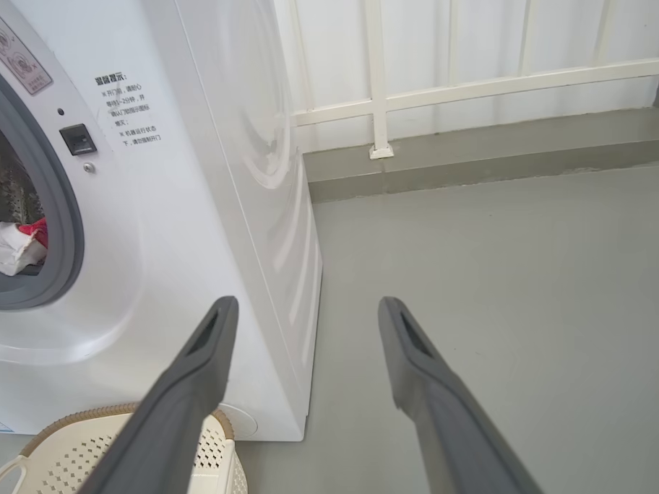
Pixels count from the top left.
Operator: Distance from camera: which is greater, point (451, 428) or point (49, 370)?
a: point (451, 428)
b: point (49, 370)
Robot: b: point (49, 370)
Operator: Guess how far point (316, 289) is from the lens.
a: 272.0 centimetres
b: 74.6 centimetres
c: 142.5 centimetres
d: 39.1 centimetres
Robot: b: 74.6 centimetres
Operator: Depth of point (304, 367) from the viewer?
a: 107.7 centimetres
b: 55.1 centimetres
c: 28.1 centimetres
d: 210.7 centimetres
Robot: b: 55.1 centimetres
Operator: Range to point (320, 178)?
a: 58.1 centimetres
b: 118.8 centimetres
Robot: b: 118.8 centimetres
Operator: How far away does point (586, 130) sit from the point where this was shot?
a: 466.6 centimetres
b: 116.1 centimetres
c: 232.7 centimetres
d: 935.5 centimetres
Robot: b: 116.1 centimetres
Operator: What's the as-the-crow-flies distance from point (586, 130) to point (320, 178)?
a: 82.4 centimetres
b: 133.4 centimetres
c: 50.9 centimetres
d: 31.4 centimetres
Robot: a: 82.4 centimetres
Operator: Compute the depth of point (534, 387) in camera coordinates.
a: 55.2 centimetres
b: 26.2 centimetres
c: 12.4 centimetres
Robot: a: 55.2 centimetres
